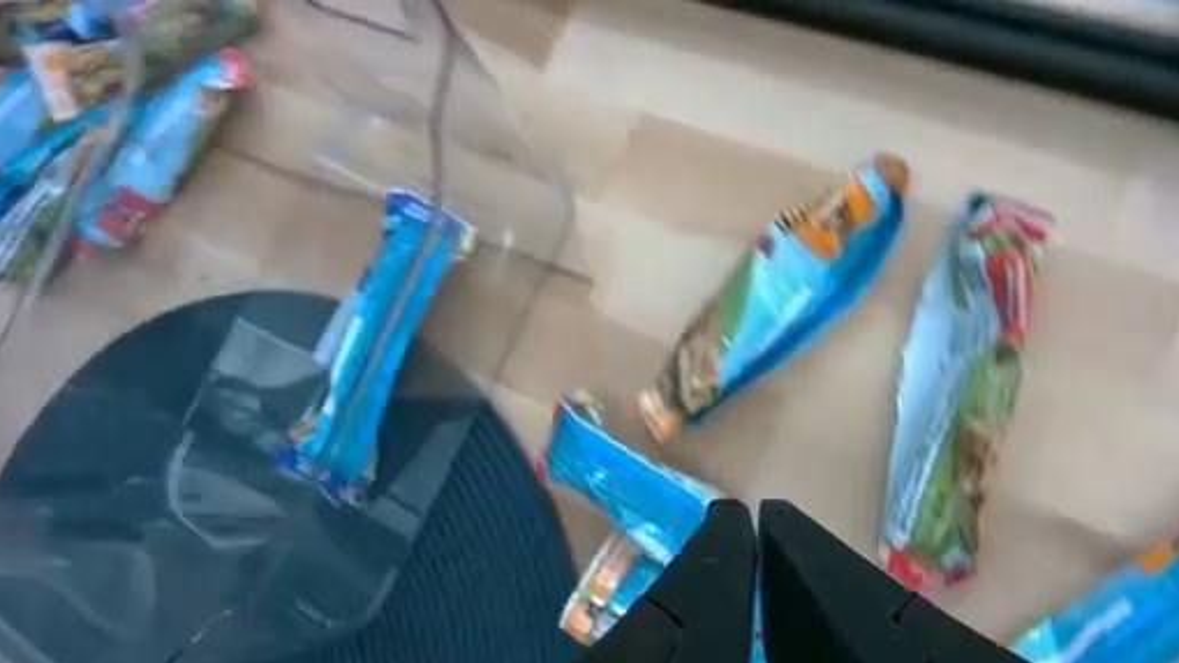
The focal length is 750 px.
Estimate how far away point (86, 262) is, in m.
0.41
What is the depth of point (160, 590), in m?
0.36
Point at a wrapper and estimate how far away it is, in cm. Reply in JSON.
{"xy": [805, 273], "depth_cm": 27.3}
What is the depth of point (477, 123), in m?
0.34
